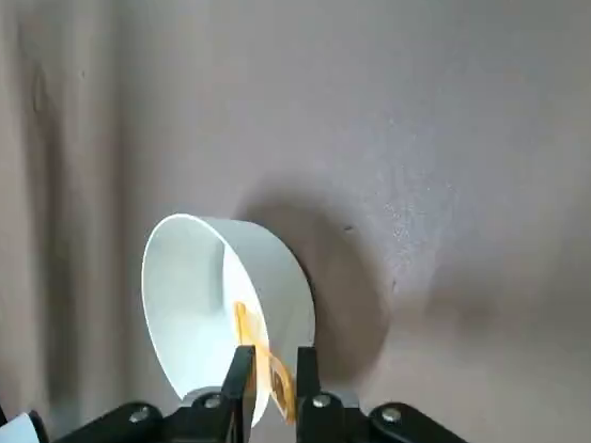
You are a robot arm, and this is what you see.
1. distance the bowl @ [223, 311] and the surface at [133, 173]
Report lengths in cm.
14.8 cm
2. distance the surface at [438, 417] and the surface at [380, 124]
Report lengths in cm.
13.0 cm
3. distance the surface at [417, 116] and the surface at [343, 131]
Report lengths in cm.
3.7 cm
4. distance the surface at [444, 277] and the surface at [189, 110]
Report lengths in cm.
19.2 cm
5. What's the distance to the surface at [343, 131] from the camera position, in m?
0.190 m
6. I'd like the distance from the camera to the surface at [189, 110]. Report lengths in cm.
27.2 cm
